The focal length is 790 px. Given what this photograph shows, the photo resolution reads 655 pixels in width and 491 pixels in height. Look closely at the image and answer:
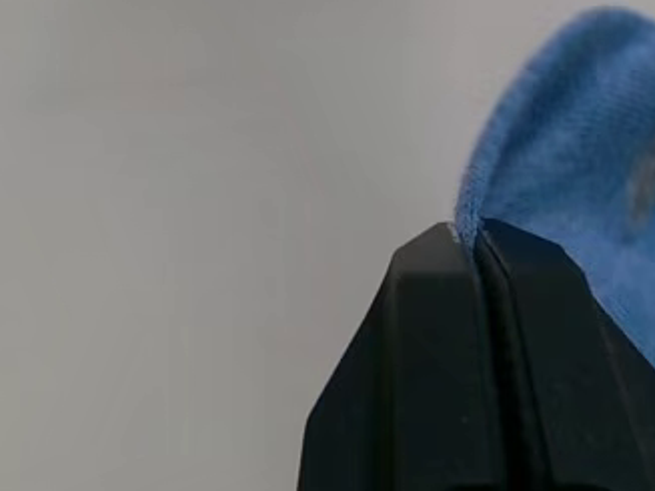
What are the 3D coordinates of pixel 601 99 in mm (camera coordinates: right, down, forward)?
(41, -21, 111)

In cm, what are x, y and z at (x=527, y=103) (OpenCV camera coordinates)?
(3.1, -2.2, 11.6)

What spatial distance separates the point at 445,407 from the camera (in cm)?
6.3

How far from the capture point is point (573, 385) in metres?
0.064

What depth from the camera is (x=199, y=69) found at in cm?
13.6

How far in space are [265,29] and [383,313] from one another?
0.277 ft

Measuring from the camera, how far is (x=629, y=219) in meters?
0.108

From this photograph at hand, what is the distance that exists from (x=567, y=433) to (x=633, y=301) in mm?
51

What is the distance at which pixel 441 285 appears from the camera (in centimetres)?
7.3

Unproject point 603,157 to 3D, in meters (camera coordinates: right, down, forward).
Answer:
(0.039, -0.012, 0.108)

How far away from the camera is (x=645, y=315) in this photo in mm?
104

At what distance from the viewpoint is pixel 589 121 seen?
0.109 m

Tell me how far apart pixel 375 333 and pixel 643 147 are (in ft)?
0.192

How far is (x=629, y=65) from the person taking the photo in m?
0.117

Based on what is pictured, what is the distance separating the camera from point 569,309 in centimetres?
7.0
